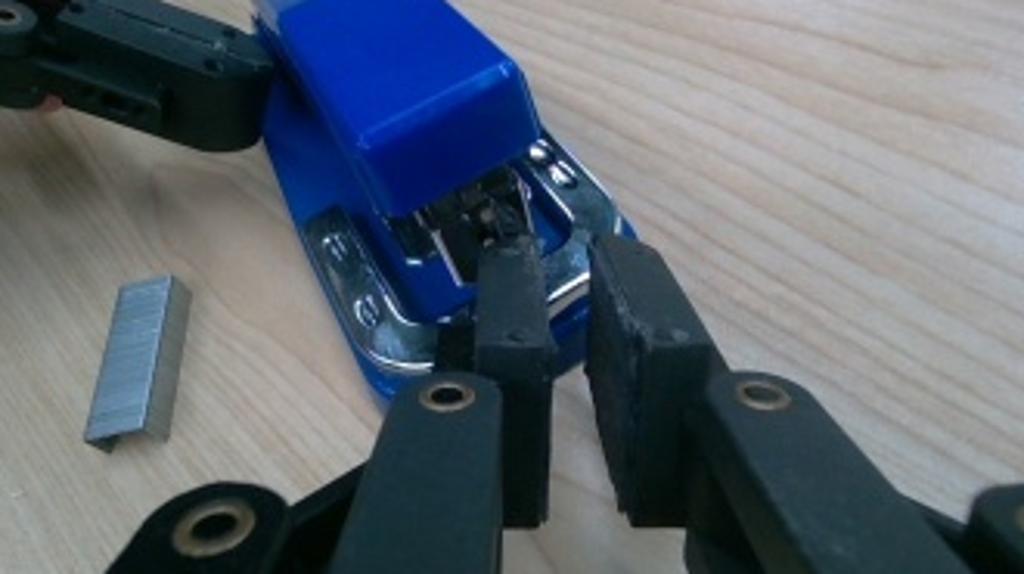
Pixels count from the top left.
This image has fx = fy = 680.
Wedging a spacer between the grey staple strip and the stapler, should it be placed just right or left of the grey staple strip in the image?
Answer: Right.
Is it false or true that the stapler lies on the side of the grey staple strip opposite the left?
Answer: True.
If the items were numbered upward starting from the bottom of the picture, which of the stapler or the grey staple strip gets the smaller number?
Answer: The grey staple strip.
